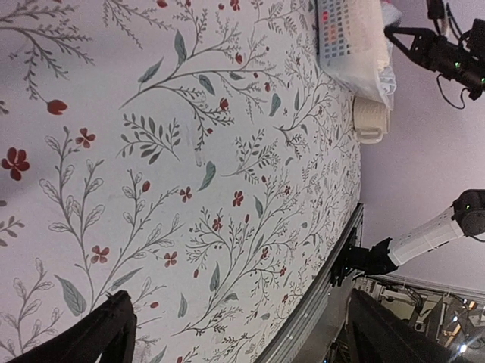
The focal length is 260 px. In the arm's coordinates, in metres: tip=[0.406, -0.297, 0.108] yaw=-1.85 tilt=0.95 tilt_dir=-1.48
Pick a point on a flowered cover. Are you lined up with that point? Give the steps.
Flowered cover: at (179, 170)
Where the gripper would land if lowered straight down: (117, 240)
Gap right in the picture ≈ 0.058 m
Gap up in the picture ≈ 0.042 m
Picture right, in the arm's axes = (cos(yaw), sin(yaw)) = (cos(-1.85), sin(-1.85)) = (-0.276, -0.961)
Picture up, in the arm's axes = (-sin(yaw), cos(yaw)) = (0.961, -0.276)
Move = gap right × picture right + gap up × picture up = 0.058 × (-0.276, -0.961) + 0.042 × (0.961, -0.276) = (0.024, -0.067) m
Goal = tip + move = (0.406, -0.297) + (0.024, -0.067) = (0.430, -0.364) m
Length of the move = √(0.024² + (-0.067)²) = 0.071 m
Lined up (within 0.02 m)? 0.071 ≥ 0.02, so no
